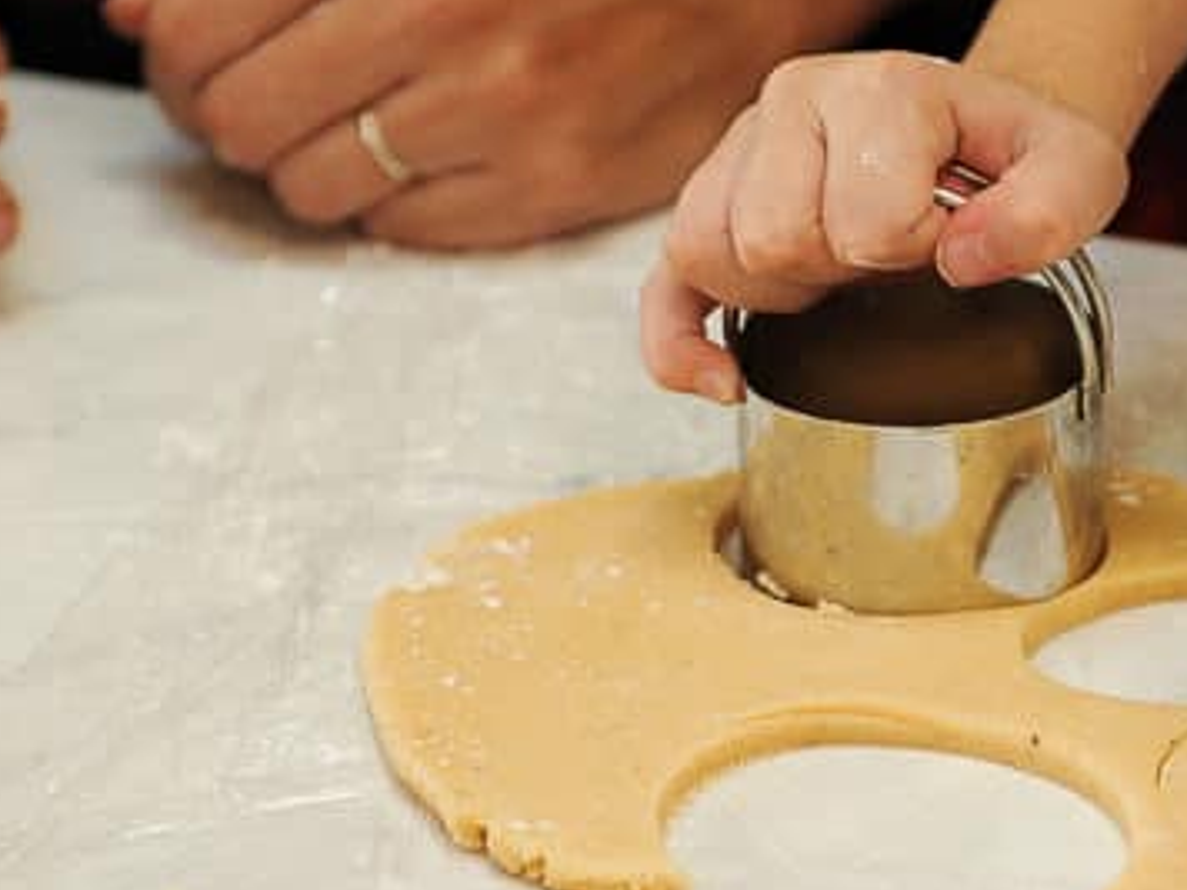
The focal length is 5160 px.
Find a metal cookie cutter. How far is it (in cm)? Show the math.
Pixel: (925, 438)
Opposite edges: (738, 541), (1111, 338)
Apparent size = √((1111 − 738)² + (541 − 338)²) = 425 px
Real size ≈ 6.9 cm
Distance from the camera = focal length × real size / apparent size = 5160 × 6.9 / 425 = 83.8 cm
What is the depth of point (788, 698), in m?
0.80
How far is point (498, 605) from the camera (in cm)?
83.2
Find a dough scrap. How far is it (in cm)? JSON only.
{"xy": [731, 671], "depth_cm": 81.1}
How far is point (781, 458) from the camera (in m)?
0.83
